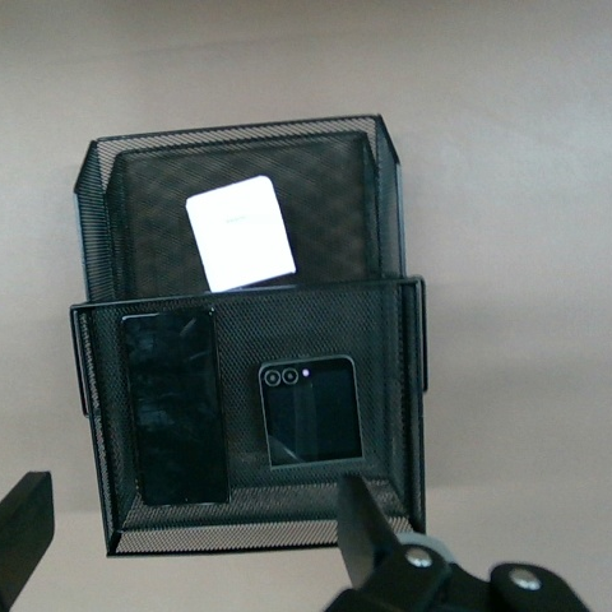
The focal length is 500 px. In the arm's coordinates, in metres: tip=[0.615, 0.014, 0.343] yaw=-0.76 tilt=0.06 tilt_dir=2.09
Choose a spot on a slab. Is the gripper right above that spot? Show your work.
Slab: pixel (176, 406)
Where the gripper would land: (231, 356)
Offset right in the image ≈ -0.043 m
Offset up in the image ≈ -0.036 m
Image right, in the arm's axes = (cos(yaw), sin(yaw)) = (cos(-0.76), sin(-0.76)) = (0.725, -0.689)
Image up, in the arm's axes = (-sin(yaw), cos(yaw)) = (0.689, 0.725)
Move = offset right × image right + offset up × image up = -0.043 × (0.725, -0.689) + (-0.036) × (0.689, 0.725) = (-0.056, 0.004) m
Target = tip + move = (0.615, 0.014) + (-0.056, 0.004) = (0.559, 0.018) m
Length of the move = √((-0.056)² + 0.004²) = 0.056 m
Lined up (within 0.02 m)? 0.056 ≥ 0.02, so no
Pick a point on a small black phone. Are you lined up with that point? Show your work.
Small black phone: pixel (310, 412)
Where the gripper would land: (231, 356)
Offset right in the image ≈ 0.059 m
Offset up in the image ≈ -0.039 m
Image right, in the arm's axes = (cos(yaw), sin(yaw)) = (cos(-0.76), sin(-0.76)) = (0.725, -0.689)
Image up, in the arm's axes = (-sin(yaw), cos(yaw)) = (0.689, 0.725)
Move = offset right × image right + offset up × image up = 0.059 × (0.725, -0.689) + (-0.039) × (0.689, 0.725) = (0.016, -0.069) m
Target = tip + move = (0.615, 0.014) + (0.016, -0.069) = (0.631, -0.055) m
Length of the move = √(0.016² + (-0.069)²) = 0.071 m
Lined up (within 0.02 m)? 0.071 ≥ 0.02, so no
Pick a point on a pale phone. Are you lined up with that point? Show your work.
Pale phone: pixel (241, 233)
Where the gripper would land: (231, 356)
Offset right in the image ≈ 0.007 m
Offset up in the image ≈ 0.097 m
Image right, in the arm's axes = (cos(yaw), sin(yaw)) = (cos(-0.76), sin(-0.76)) = (0.725, -0.689)
Image up, in the arm's axes = (-sin(yaw), cos(yaw)) = (0.689, 0.725)
Move = offset right × image right + offset up × image up = 0.007 × (0.725, -0.689) + 0.097 × (0.689, 0.725) = (0.072, 0.066) m
Target = tip + move = (0.615, 0.014) + (0.072, 0.066) = (0.687, 0.080) m
Length of the move = √(0.072² + 0.066²) = 0.098 m
Lined up (within 0.02 m)? 0.098 ≥ 0.02, so no
